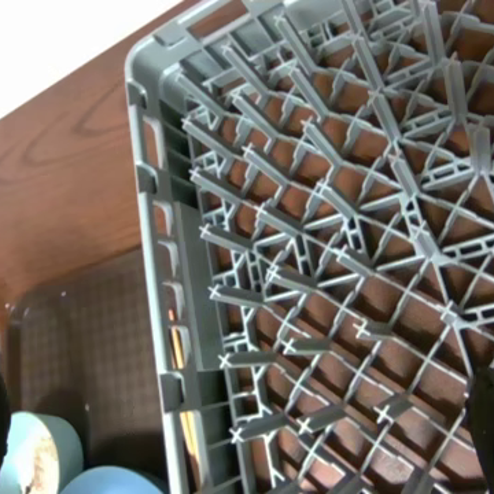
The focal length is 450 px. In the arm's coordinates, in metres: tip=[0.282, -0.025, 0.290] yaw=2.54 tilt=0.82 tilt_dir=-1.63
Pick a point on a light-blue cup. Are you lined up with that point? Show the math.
Light-blue cup: pixel (70, 454)
Going straight down, the gripper lands at: (425, 371)
Gap right in the image ≈ -0.024 m
Gap up in the image ≈ -0.008 m
Image right, in the arm's axes = (cos(yaw), sin(yaw)) = (cos(2.54), sin(2.54)) = (-0.824, 0.566)
Image up, in the arm's axes = (-sin(yaw), cos(yaw)) = (-0.566, -0.824)
Move = gap right × image right + gap up × image up = -0.024 × (-0.824, 0.566) + (-0.008) × (-0.566, -0.824) = (0.024, -0.007) m
Goal = tip + move = (0.282, -0.025) + (0.024, -0.007) = (0.306, -0.032) m
Length of the move = √(0.024² + (-0.007)²) = 0.025 m
Lined up (within 0.02 m)? 0.025 ≥ 0.02, so no
